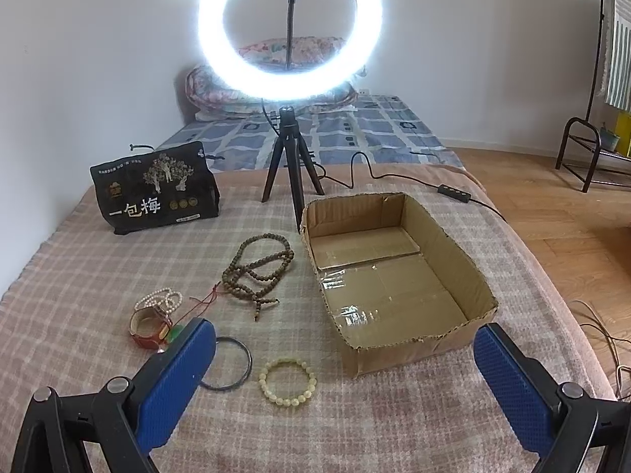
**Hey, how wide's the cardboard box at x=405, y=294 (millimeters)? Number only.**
183

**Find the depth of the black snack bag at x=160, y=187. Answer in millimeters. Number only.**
486

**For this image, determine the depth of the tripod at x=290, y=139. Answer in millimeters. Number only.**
483

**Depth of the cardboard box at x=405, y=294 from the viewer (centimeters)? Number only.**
38.1

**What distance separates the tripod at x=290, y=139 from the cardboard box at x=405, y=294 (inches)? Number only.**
11.7

